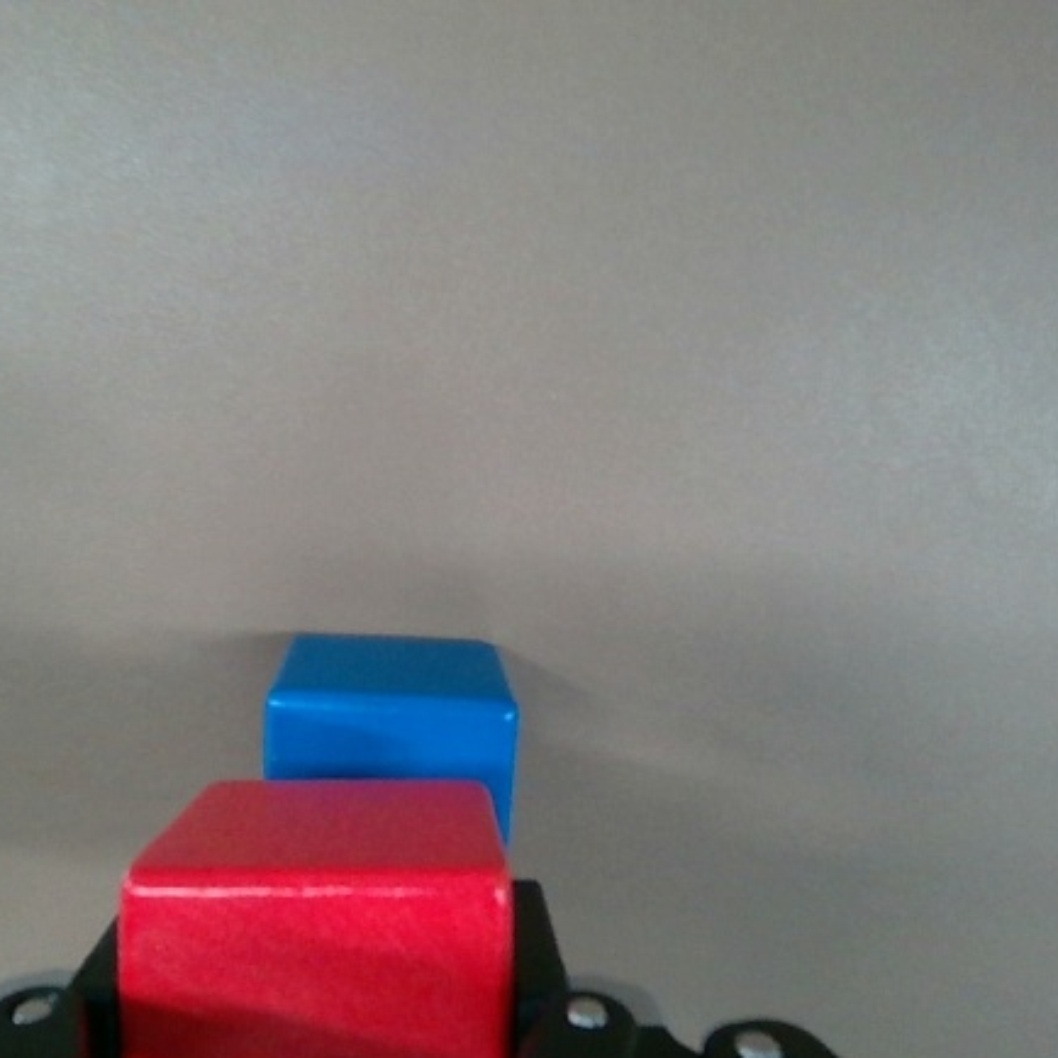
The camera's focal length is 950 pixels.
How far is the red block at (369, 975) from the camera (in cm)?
12.2
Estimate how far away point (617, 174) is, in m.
0.208
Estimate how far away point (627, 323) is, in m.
0.215
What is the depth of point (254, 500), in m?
0.222
